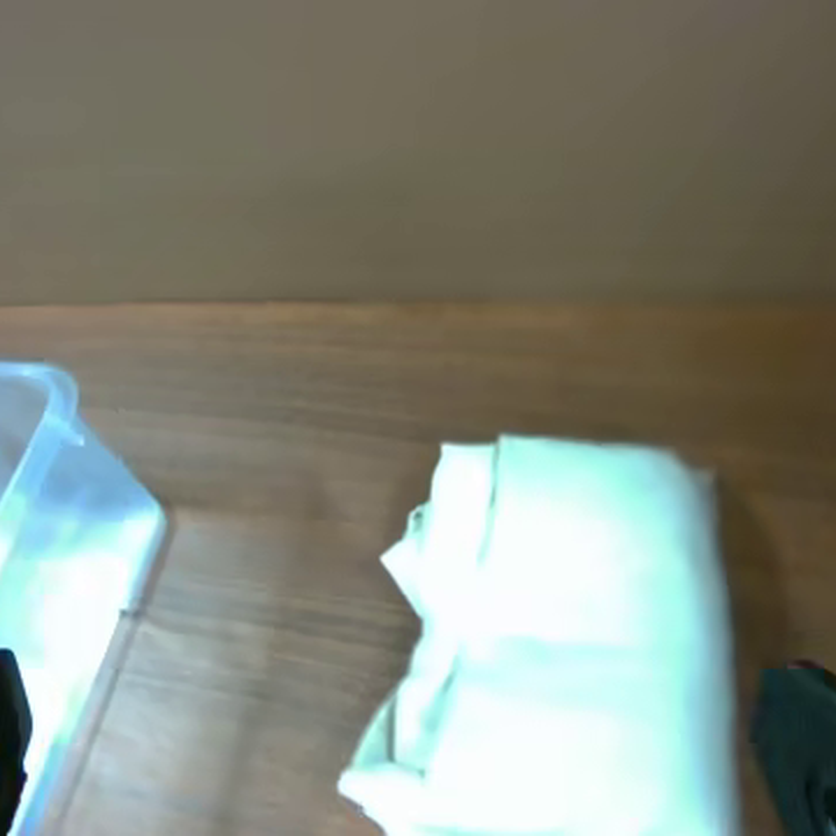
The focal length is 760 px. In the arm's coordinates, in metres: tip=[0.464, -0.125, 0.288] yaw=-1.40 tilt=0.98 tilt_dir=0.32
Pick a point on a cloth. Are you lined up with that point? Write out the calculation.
Cloth: pixel (551, 730)
Where the gripper would land if it went straight down: (532, 807)
Offset right in the image ~ 0.010 m
Offset up in the image ~ 0.027 m
Image right, in the arm's axes = (cos(yaw), sin(yaw)) = (cos(-1.40), sin(-1.40)) = (0.170, -0.985)
Image up, in the arm's axes = (-sin(yaw), cos(yaw)) = (0.985, 0.170)
Move = offset right * image right + offset up * image up = 0.010 * (0.170, -0.985) + 0.027 * (0.985, 0.170) = (0.028, -0.005) m
Target = tip + move = (0.464, -0.125) + (0.028, -0.005) = (0.492, -0.130) m
Length of the move = sqrt(0.028**2 + (-0.005)**2) = 0.028 m
Lined up (within 0.02 m)? 0.028 >= 0.02, so no
